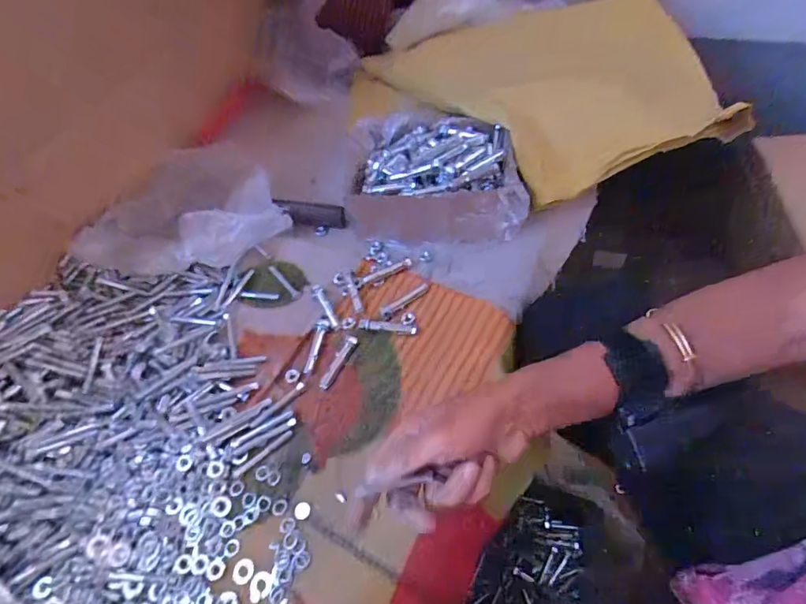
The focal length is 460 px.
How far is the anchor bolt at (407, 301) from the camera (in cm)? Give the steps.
Opposite edges: (379, 316), (430, 285)
True span ≈ 6.0 cm
Span in pixels = √((430 - 379)² + (316 - 285)²) = 60 px
Depth = focal length · true span / span in pixels = 460 · 6.0 / 60 = 46.0 cm
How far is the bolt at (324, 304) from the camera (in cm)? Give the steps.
Opposite edges: (314, 285), (338, 328)
True span ≈ 5.1 cm
Span in pixels = √((338 - 314)² + (328 - 285)²) = 49 px
Depth = focal length · true span / span in pixels = 460 · 5.1 / 49 = 47.9 cm
